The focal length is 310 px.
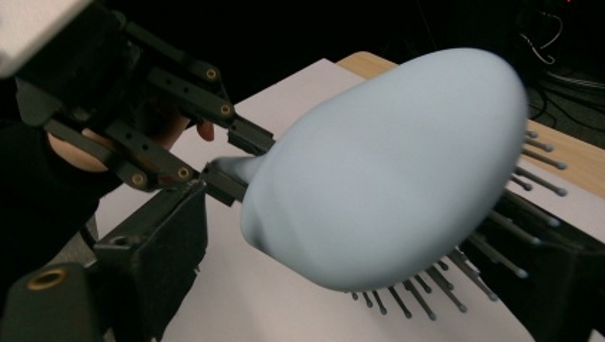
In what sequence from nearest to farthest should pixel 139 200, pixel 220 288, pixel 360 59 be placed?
pixel 220 288
pixel 139 200
pixel 360 59

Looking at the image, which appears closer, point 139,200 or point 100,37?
point 100,37

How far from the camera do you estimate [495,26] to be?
46.01 inches

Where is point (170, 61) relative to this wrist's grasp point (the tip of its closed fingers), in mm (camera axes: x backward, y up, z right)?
(-62, 68, -83)

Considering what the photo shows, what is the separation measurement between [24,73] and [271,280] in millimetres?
279

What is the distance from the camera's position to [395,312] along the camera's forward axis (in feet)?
0.950

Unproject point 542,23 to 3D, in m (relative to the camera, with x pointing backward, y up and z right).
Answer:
(-1.292, 0.619, 1.010)

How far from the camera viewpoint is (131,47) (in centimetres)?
16.7

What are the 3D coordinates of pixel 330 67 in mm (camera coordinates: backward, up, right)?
(-624, 208, 57)

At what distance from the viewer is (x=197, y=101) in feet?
0.561

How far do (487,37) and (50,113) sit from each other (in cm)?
144.9

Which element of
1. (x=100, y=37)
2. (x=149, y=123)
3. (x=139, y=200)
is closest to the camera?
(x=100, y=37)

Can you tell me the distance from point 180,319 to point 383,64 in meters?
0.564

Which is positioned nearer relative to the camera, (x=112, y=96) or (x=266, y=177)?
(x=266, y=177)

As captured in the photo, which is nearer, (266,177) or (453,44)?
(266,177)

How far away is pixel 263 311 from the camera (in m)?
0.317

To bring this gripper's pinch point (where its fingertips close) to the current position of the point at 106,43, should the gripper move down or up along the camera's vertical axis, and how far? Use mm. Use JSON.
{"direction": "up", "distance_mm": 71}

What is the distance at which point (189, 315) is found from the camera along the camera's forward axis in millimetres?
331

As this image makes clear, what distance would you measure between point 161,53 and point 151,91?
0.022 metres

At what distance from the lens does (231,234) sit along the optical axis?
39.3 centimetres

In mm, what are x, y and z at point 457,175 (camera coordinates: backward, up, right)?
(-78, -1, 39)

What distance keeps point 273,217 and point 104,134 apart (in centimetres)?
11.0

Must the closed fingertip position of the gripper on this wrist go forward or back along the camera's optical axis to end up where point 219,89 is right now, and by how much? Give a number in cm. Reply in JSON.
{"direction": "forward", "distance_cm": 6.8}

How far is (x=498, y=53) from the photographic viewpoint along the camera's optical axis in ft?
3.969

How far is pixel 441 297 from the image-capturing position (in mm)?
290

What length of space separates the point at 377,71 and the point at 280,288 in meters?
0.463

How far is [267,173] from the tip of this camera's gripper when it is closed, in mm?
25
